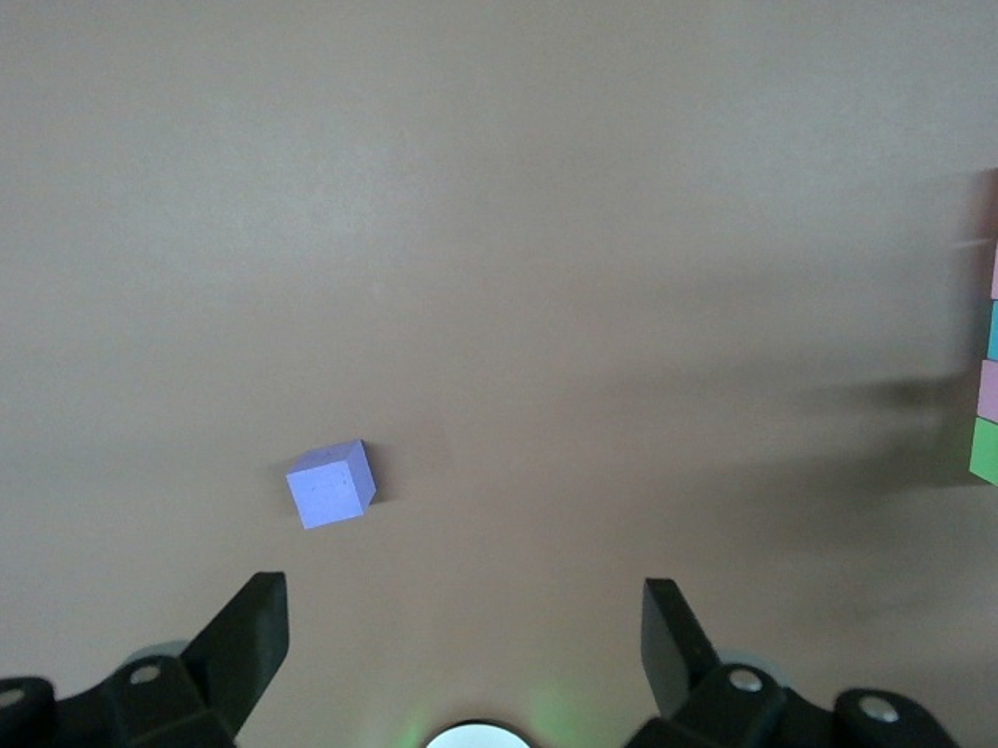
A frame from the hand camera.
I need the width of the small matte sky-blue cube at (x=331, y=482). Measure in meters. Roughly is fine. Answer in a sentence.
Side to side, the width of the small matte sky-blue cube at (x=331, y=482) is about 0.08m.
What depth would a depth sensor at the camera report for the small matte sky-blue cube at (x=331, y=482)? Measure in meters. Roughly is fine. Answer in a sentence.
Measured from the camera, the small matte sky-blue cube at (x=331, y=482) is 0.58m away.
